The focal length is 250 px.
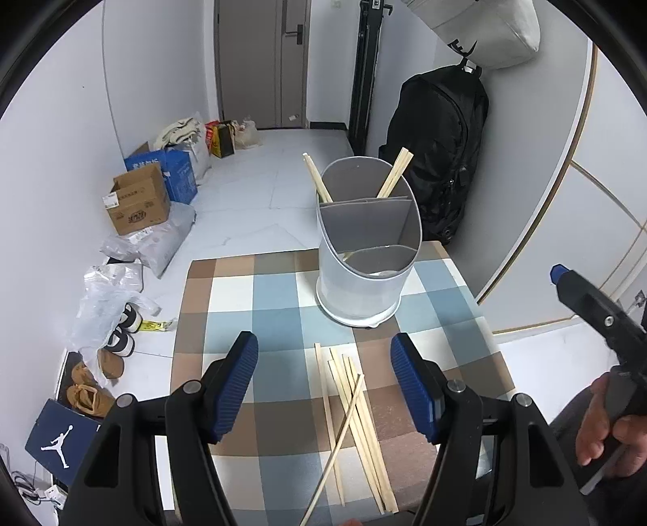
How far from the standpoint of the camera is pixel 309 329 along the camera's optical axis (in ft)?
1.030

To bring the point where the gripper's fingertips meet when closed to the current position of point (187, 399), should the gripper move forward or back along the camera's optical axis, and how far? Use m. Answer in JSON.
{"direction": "back", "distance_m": 0.066}

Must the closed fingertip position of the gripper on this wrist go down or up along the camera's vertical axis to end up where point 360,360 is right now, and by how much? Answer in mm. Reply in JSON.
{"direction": "down", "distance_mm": 67}

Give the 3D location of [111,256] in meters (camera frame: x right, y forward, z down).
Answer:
(-0.939, 0.803, -0.089)

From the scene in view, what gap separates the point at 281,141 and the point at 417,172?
180.9 centimetres

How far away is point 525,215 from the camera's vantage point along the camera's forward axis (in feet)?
1.011

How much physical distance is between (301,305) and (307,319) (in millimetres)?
25

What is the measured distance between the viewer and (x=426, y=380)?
75 mm

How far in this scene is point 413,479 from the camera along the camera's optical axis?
0.187 m

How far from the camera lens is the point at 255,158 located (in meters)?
1.619

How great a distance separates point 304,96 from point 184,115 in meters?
1.118

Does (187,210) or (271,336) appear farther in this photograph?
(187,210)

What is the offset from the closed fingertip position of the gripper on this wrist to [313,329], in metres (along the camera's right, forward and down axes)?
(-0.012, 0.184, 0.033)

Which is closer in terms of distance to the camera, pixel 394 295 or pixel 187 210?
pixel 394 295

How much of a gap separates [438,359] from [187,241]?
1.095 m

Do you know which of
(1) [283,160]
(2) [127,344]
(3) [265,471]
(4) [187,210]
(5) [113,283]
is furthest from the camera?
(1) [283,160]

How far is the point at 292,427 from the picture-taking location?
0.230 metres

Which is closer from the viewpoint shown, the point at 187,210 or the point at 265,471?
the point at 265,471

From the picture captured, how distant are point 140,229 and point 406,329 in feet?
3.608

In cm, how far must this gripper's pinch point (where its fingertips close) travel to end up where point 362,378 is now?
16.3

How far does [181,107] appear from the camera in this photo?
132.0cm

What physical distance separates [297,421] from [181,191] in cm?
126.3

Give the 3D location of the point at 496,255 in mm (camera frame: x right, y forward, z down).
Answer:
(336, 398, -40)

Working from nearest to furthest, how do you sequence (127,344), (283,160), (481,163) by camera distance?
1. (481,163)
2. (127,344)
3. (283,160)

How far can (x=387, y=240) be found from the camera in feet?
0.964

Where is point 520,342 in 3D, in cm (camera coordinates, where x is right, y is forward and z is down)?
(79.8, 75.0, 26.8)

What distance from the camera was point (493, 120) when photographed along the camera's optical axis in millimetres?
329
